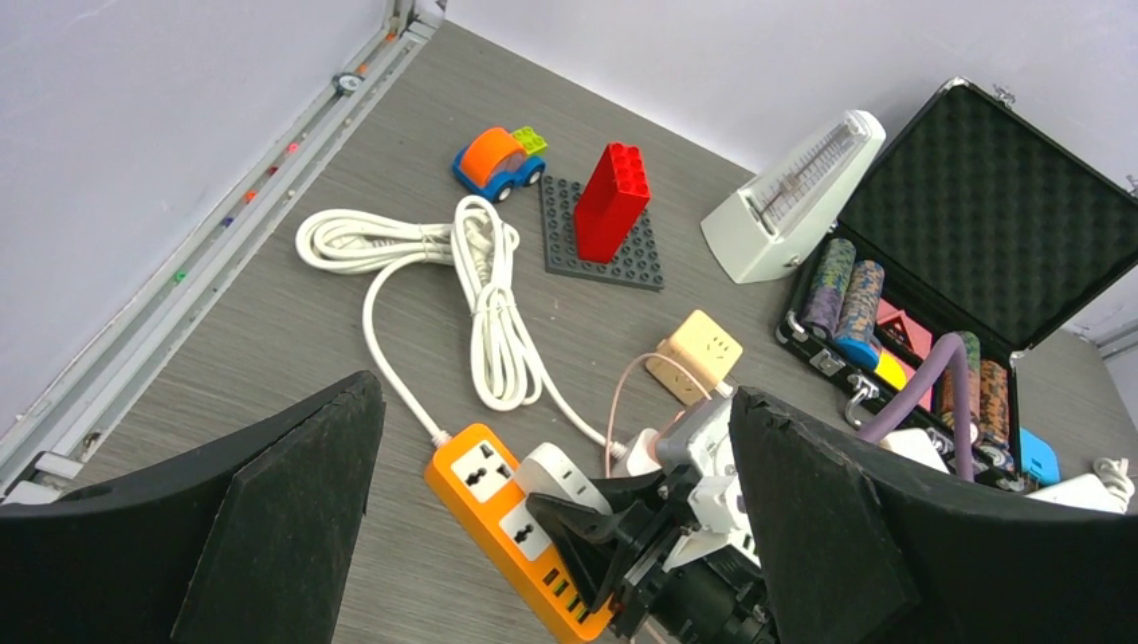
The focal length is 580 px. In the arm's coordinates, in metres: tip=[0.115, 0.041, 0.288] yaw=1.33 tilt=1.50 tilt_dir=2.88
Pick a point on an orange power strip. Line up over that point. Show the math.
Orange power strip: pixel (467, 475)
Spot straight below the gripper: (399, 599)
Offset right in the picture ≈ 0.029 m
Offset up in the picture ≈ 0.075 m
Picture right, in the arm's axes = (cos(yaw), sin(yaw)) = (cos(1.33), sin(1.33)) = (0.238, 0.971)
Picture up, in the arm's axes = (-sin(yaw), cos(yaw)) = (-0.971, 0.238)
Move = offset right × picture right + offset up × picture up = 0.029 × (0.238, 0.971) + 0.075 × (-0.971, 0.238) = (-0.066, 0.046) m
Target = tip + move = (0.115, 0.041) + (-0.066, 0.046) = (0.049, 0.087) m
Length of the move = √((-0.066)² + 0.046²) = 0.080 m
Lined up already (within 0.02 m)? 0.080 ≥ 0.02, so no
